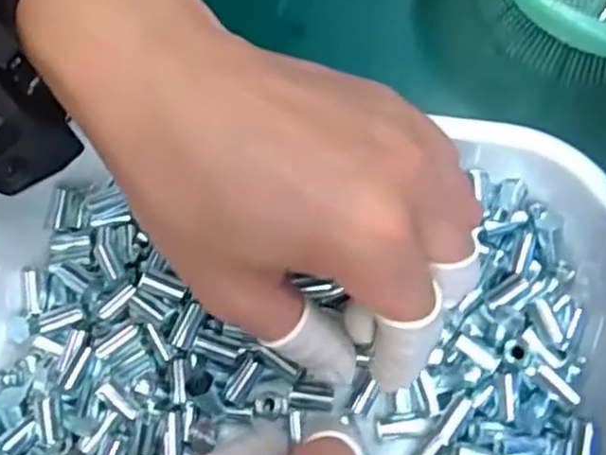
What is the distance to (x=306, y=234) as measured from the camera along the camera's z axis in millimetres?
174

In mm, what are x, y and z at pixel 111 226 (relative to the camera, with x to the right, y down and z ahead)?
(-79, -1, 286)

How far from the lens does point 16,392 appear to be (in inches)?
10.14

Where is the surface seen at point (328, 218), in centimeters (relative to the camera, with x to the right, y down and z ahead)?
(0.6, -0.3, 17.3)

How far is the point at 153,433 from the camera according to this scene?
0.838 ft

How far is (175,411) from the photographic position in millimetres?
257

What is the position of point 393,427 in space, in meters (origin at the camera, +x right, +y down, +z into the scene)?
(0.033, 0.072, 0.256)

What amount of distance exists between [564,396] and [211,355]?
12.6 centimetres

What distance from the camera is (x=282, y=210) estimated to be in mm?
174

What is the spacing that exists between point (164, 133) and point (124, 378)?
117 millimetres

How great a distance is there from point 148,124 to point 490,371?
0.153 metres

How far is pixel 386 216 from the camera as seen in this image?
175mm

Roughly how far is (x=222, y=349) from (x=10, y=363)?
0.081 m

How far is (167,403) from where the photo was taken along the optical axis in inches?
10.12

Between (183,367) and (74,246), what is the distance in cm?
6.9

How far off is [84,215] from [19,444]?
3.48 inches

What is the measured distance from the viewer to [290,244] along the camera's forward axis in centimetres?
17.8

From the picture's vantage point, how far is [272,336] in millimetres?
213
